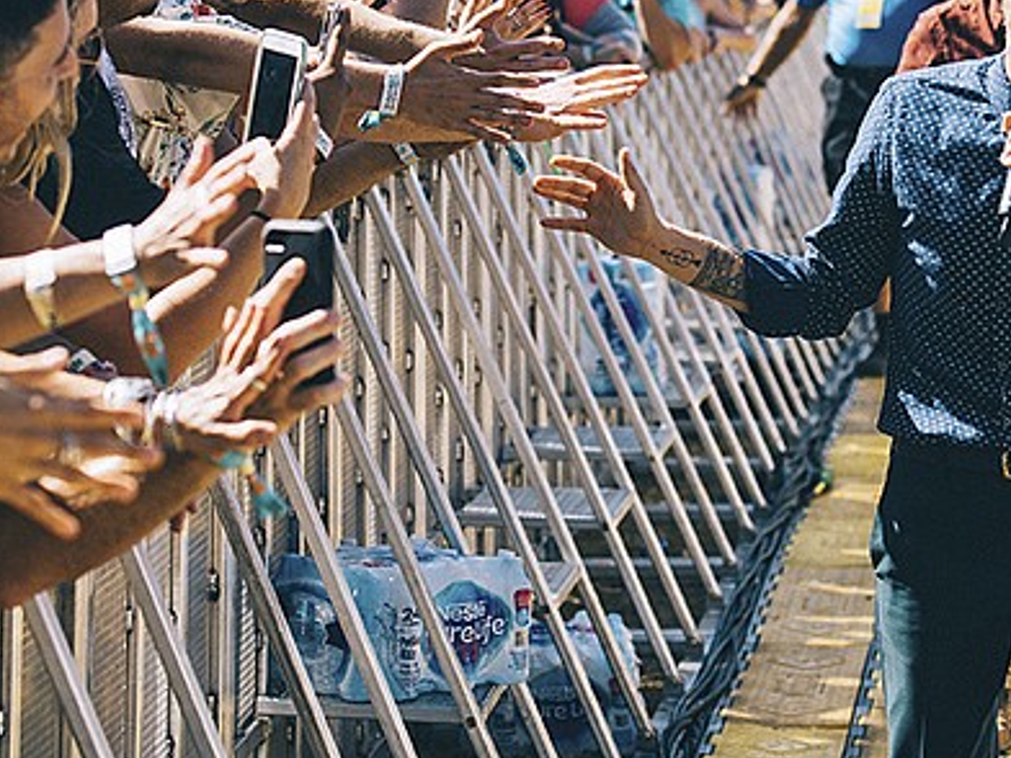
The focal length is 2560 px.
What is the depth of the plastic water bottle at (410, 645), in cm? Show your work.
Edge pixels: (408, 602), (408, 701)
Real size ≈ 21.1 cm
Size in the image = 701 - 602 = 99 px
Depth = focal length · real size / size in the image = 2560 · 21.1 / 99 = 545.6 cm
